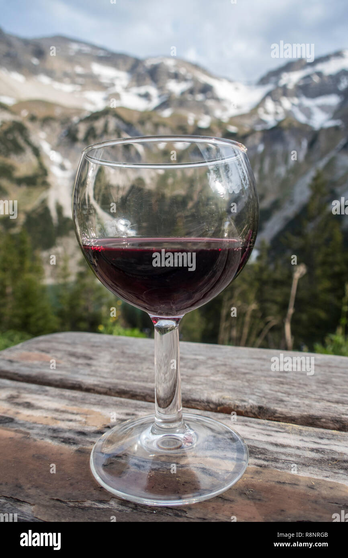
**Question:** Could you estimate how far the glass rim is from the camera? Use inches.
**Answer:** 7.9 inches

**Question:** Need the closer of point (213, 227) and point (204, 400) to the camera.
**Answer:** point (213, 227)

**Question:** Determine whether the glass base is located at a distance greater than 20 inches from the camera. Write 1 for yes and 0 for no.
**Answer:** 0

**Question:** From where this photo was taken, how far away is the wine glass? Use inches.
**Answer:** 8.2 inches

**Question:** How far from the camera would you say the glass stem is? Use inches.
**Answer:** 8.8 inches

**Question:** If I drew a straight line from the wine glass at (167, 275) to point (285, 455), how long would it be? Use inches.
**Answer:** 3.5 inches

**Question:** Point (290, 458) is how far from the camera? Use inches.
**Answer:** 8.3 inches

